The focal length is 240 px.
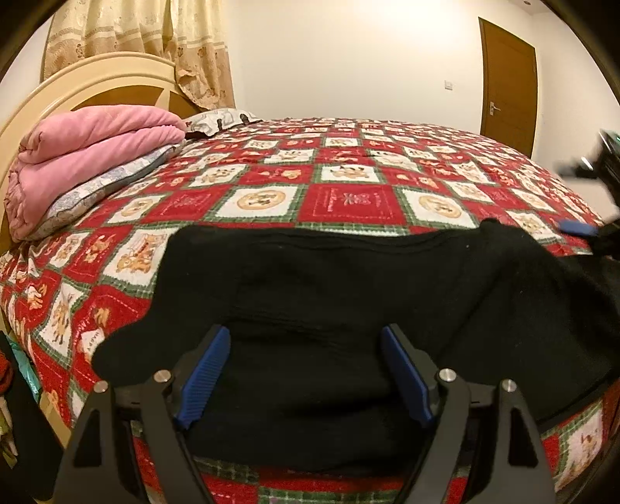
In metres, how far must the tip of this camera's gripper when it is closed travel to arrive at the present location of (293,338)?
0.018

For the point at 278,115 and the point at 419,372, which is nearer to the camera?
the point at 419,372

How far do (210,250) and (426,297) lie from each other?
0.419 feet

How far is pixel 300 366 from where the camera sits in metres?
0.103

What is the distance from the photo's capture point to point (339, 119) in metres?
1.134

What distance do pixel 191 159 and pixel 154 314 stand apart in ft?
1.665

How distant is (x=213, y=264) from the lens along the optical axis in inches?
5.07

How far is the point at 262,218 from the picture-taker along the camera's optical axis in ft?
0.700

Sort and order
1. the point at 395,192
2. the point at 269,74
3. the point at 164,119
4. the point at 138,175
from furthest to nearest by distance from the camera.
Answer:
the point at 269,74, the point at 164,119, the point at 138,175, the point at 395,192

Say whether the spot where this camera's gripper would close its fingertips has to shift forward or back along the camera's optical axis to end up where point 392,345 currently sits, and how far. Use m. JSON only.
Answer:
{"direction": "back", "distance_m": 0.036}

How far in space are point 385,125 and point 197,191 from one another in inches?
38.20

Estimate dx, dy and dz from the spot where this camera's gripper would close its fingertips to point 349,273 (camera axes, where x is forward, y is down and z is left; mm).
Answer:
(3, -29, -26)

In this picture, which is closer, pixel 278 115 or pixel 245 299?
pixel 245 299

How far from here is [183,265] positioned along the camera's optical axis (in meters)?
0.126

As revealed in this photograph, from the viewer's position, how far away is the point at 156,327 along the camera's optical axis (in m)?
0.108

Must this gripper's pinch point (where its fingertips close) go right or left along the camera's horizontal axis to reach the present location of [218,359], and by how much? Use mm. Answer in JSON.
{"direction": "left", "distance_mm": 36}

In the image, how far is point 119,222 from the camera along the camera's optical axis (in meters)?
0.243

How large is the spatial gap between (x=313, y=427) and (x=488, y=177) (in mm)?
525

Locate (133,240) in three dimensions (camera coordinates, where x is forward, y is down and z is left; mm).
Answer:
(206, -26, 180)

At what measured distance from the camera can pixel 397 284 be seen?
12.8 cm

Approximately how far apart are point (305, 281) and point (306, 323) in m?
0.025

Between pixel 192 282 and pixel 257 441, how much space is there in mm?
90

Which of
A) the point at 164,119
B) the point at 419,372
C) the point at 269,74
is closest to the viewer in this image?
the point at 419,372

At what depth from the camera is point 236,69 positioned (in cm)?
151.7

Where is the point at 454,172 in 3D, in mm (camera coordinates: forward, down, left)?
(359, -174, -287)

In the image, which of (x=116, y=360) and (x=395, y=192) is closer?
(x=116, y=360)

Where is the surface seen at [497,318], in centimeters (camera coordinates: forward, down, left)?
(10.0, 3.1, -11.2)
